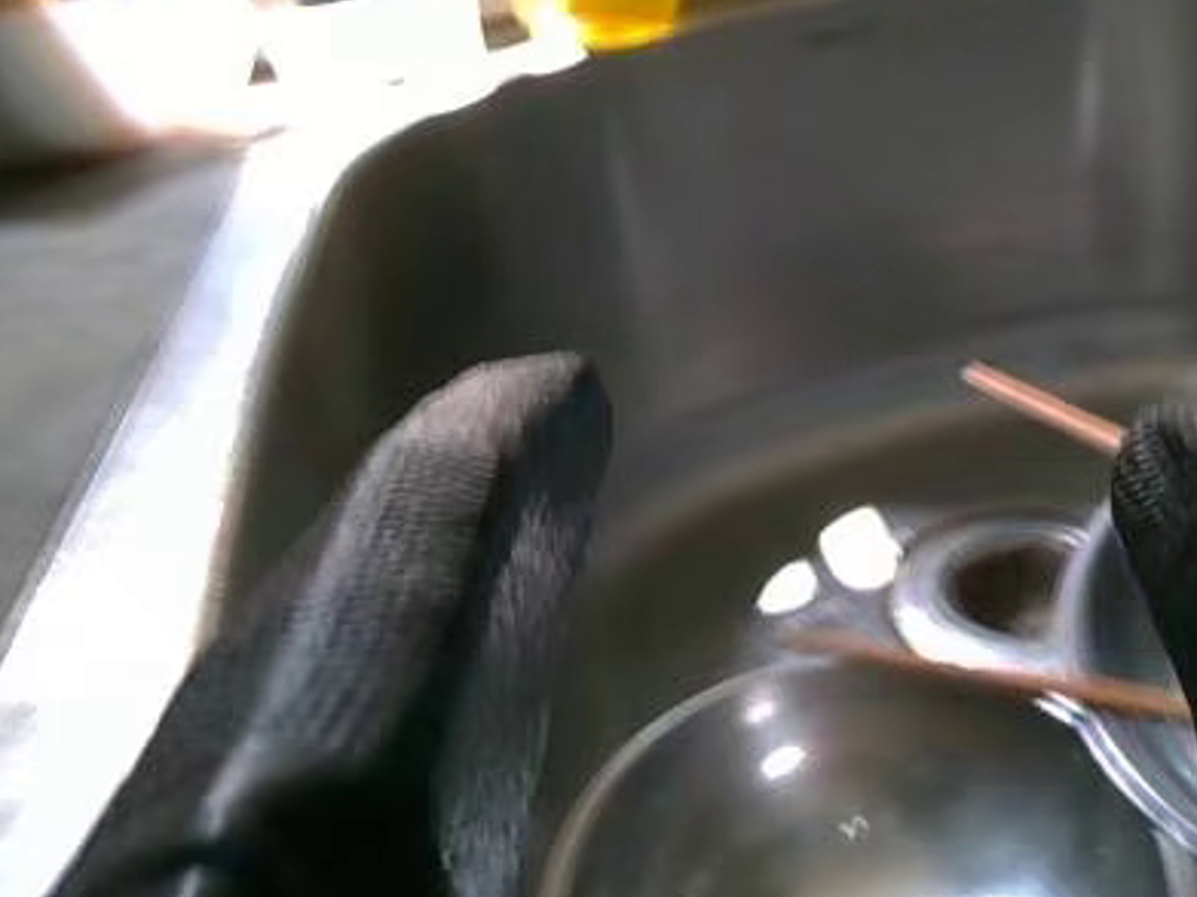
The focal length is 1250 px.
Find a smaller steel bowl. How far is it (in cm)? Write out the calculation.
Position in the image: (864, 874)
Opposite edges: (555, 849), (1174, 849)
Size in pixels = 1174 - 555 = 619 px
True size: about 14.7 cm
Distance = focal length * true size / size in pixels = 1250 * 14.7 / 619 = 29.7 cm
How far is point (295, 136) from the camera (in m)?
0.43
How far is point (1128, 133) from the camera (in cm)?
53.8
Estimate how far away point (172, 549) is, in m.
0.20
